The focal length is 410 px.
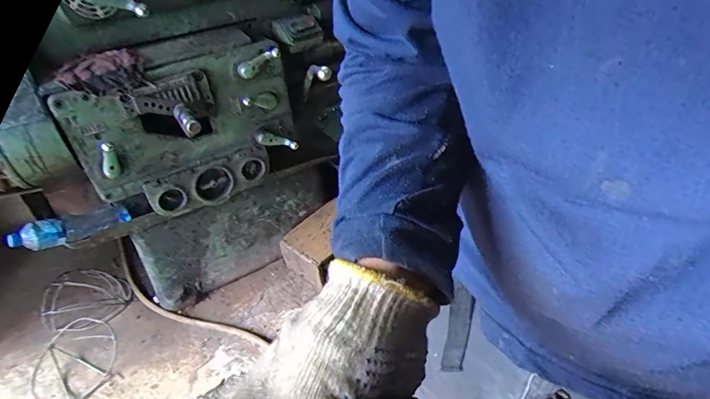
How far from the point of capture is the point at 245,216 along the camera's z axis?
4.480 feet

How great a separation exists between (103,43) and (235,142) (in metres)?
0.369

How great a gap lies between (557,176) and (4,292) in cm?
187.0

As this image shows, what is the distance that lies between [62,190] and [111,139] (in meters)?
0.457

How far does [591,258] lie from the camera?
0.633ft

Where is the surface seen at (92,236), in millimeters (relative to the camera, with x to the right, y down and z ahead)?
(-708, 101, 1102)

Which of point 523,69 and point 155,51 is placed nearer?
point 523,69

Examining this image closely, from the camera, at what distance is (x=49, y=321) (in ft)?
4.256

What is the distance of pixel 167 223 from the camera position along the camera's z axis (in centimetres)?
122.7

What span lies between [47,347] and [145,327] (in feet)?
0.929

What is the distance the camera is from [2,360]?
1.259m

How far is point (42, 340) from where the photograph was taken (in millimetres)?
1269

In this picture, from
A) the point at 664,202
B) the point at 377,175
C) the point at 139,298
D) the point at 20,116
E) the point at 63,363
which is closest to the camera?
the point at 664,202

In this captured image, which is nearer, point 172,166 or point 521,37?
point 521,37

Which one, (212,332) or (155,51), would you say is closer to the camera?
(155,51)

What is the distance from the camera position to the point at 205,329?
4.198 ft

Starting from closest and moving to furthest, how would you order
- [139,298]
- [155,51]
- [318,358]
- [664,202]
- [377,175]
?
[664,202] → [318,358] → [377,175] → [155,51] → [139,298]

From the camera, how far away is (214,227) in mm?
1325

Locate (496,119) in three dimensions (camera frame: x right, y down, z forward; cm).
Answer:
(6.6, -3.8, 19.1)

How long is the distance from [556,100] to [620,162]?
36 mm

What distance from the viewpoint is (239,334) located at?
1.258 m

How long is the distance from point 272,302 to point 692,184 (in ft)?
4.281

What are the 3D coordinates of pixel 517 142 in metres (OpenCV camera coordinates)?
(0.076, -0.027, 0.191)
